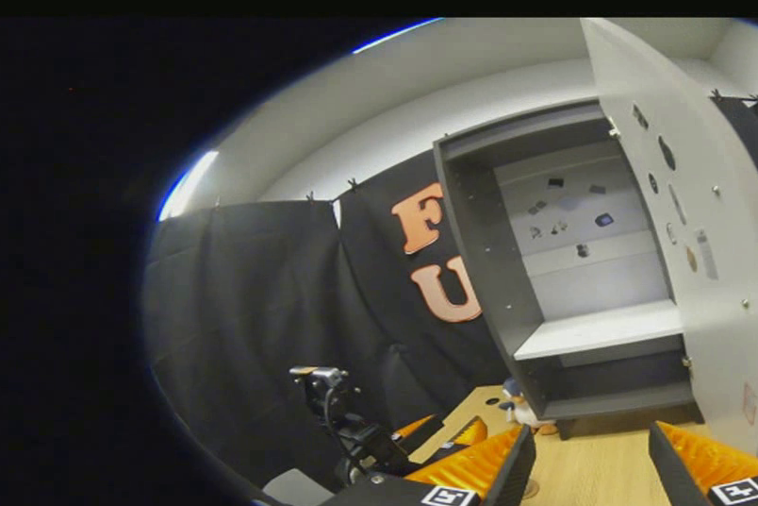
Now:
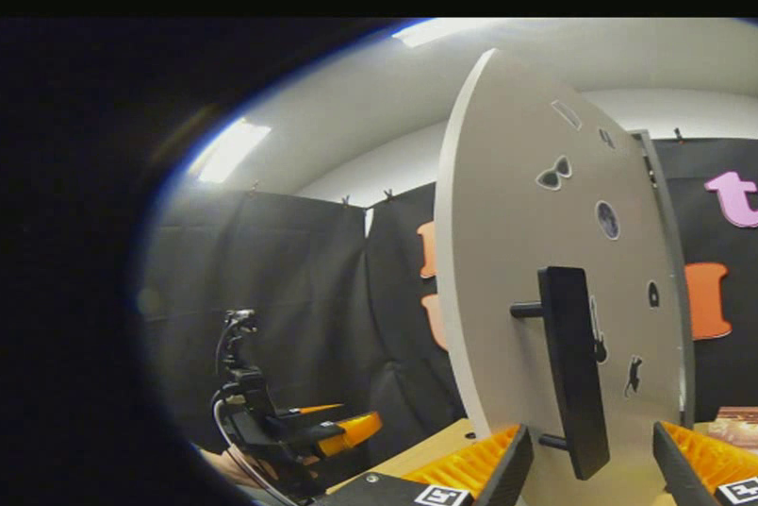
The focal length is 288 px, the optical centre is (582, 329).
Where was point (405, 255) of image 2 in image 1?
[384, 237]
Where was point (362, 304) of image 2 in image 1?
[353, 294]
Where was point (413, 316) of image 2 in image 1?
[406, 295]
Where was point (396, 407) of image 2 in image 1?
[410, 388]
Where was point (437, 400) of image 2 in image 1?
[448, 374]
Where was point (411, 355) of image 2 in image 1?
[412, 333]
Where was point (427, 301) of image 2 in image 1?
[417, 276]
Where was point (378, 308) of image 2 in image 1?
[369, 294]
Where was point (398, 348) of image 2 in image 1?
[397, 329]
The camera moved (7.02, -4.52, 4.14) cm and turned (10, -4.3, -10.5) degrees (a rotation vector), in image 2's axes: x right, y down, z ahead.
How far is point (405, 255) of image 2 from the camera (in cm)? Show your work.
In image 1: (384, 237)
Lens distortion: too large to triangulate
Depth by eye ~ 87.7 cm
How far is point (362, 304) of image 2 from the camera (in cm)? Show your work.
In image 1: (353, 294)
Lens distortion: too large to triangulate
Depth by eye ~ 82.1 cm
